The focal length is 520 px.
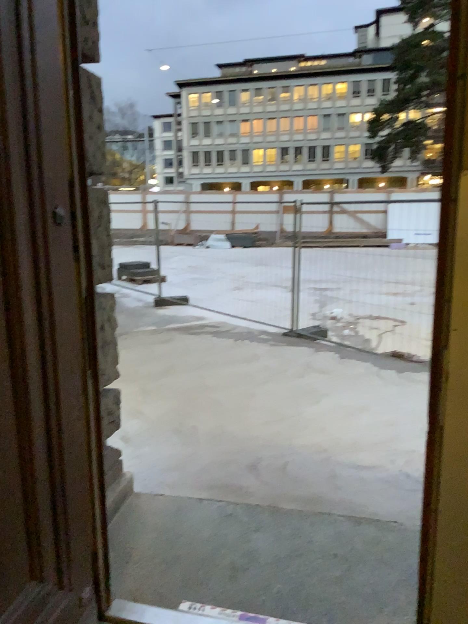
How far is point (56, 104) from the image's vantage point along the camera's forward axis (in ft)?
4.83

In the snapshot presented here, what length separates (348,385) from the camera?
4.75m

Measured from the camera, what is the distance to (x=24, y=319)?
1338 millimetres

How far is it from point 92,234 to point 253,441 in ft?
6.34

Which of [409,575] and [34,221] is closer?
[34,221]

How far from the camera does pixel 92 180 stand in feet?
7.13

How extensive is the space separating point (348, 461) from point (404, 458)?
0.35 metres

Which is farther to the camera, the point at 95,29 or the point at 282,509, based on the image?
the point at 282,509

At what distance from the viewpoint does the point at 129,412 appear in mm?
4094

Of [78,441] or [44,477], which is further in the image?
[78,441]

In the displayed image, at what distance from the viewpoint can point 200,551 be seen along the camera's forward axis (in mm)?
2264

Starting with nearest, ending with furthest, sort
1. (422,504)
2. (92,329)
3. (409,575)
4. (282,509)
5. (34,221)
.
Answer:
(34,221) < (422,504) < (92,329) < (409,575) < (282,509)

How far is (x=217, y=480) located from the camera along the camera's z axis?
2.90 m

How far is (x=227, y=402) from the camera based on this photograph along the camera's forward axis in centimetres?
434

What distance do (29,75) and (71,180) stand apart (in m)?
0.34

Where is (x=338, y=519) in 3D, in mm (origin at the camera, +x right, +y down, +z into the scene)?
(513, 1037, 2506)

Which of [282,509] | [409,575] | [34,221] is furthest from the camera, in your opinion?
[282,509]

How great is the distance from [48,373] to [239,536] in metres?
1.36

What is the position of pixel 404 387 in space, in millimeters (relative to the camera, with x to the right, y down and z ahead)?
(1534, 737, 4625)

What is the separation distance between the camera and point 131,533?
239 cm

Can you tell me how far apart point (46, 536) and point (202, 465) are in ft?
5.56

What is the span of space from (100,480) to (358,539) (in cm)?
124

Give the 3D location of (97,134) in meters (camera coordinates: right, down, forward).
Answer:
(-0.60, -0.76, 2.29)
